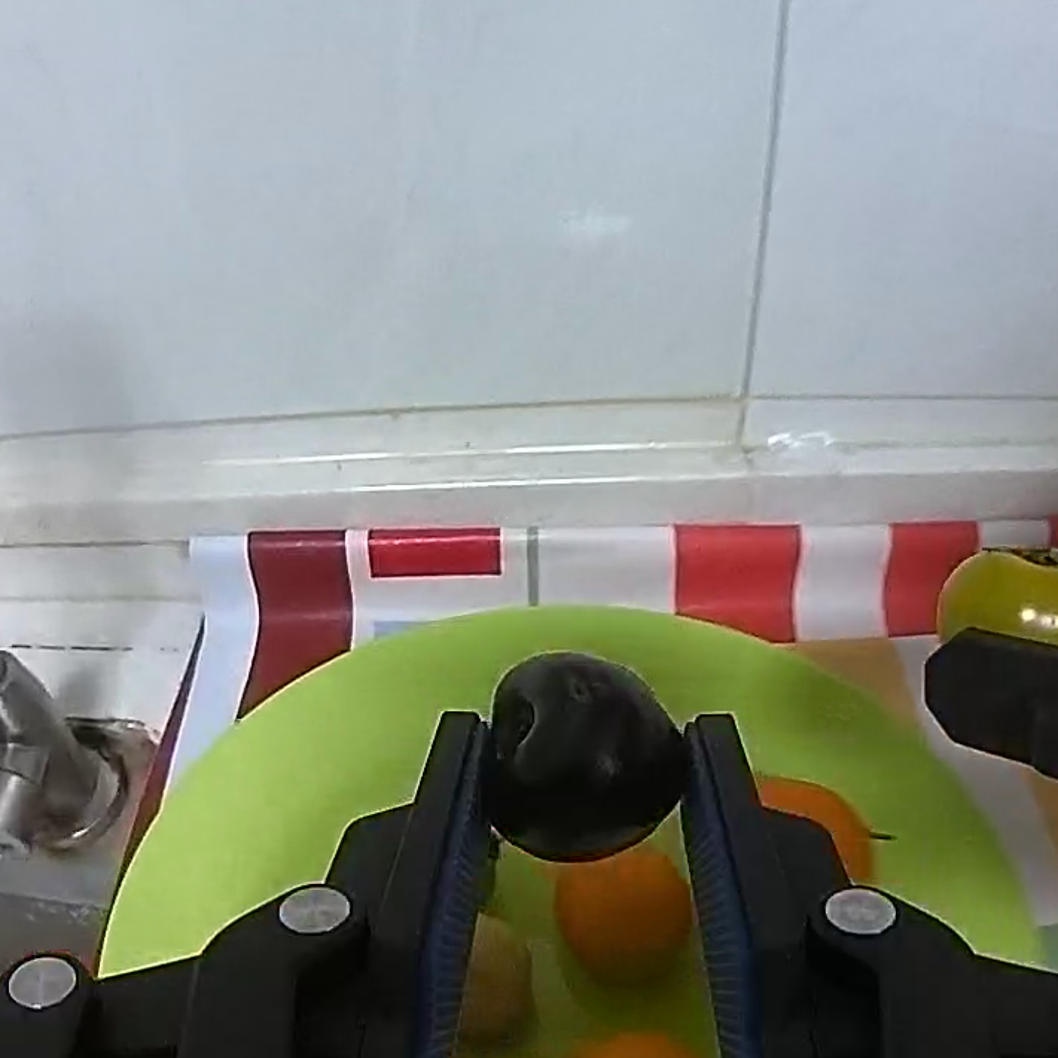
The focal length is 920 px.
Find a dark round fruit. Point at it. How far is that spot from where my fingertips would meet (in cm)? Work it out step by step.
Where the fingertips would meet: at (584, 746), depth ≈ 13.1 cm
Dark round fruit: at (591, 756), depth ≈ 10.7 cm
Forward = object depth − fingertip depth = 10.7 − 13.1 = -2.4 cm
Right of the fingertips ≈ 0.1 cm
Down from the fingertips ≈ -0.5 cm
Distance = √(forward² + right² + down²) = √((-2.4)² + 0.1² + (-0.5)²) = 2.5 cm
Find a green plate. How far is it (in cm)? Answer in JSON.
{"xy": [261, 823], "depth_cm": 21.4}
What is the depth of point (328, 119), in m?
0.218
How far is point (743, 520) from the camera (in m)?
0.292
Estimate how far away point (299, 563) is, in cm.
28.1
